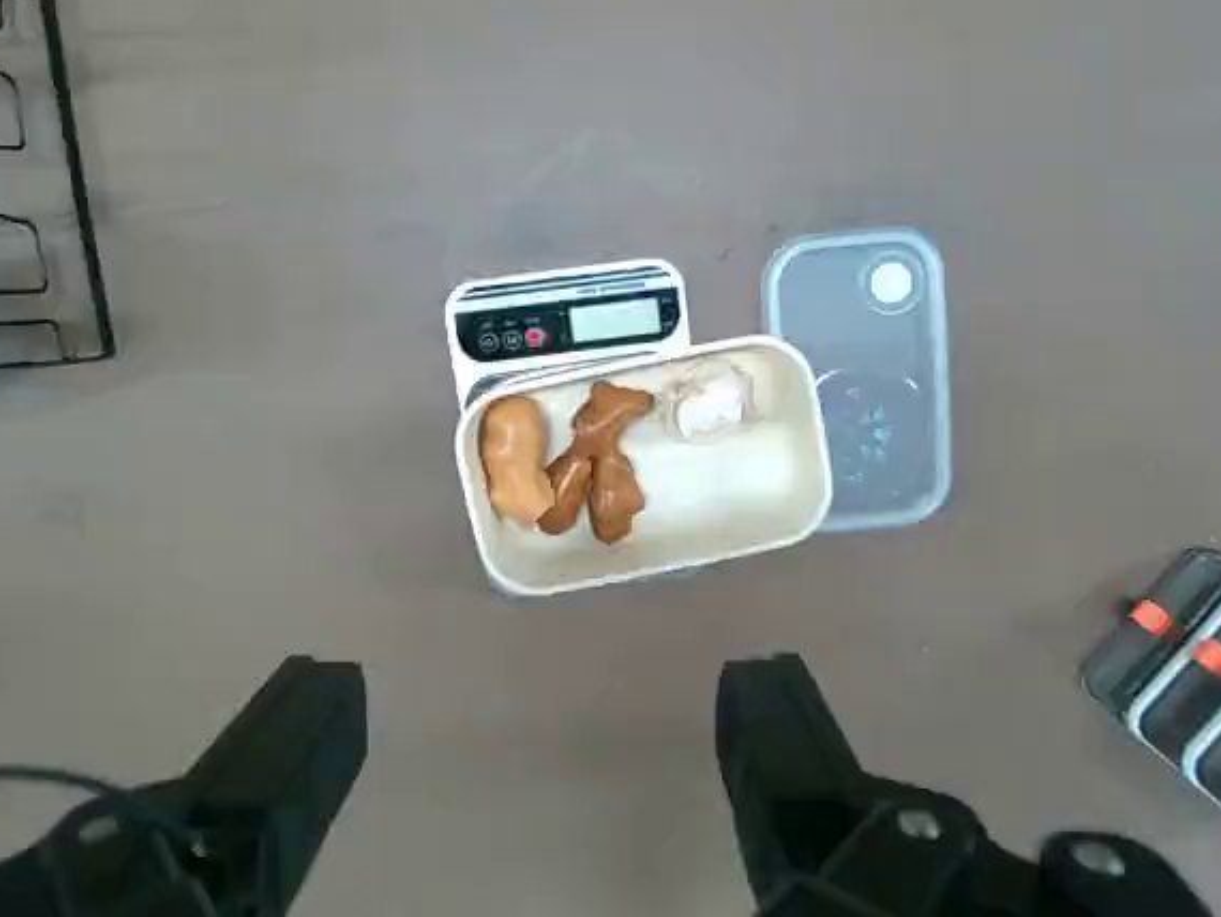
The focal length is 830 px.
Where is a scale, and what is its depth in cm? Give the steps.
Position in the image: (566, 316)
Endpoints: (451, 345), (686, 309)
Size in the image = √((686 − 451)² + (345 − 309)²) = 238 px
True size ≈ 14.8 cm
Distance from the camera = focal length × true size / size in the image = 830 × 14.8 / 238 = 51.6 cm
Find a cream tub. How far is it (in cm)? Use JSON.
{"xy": [765, 498], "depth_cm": 50.0}
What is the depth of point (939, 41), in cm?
50.6
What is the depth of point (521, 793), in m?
0.585
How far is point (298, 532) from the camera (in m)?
0.555
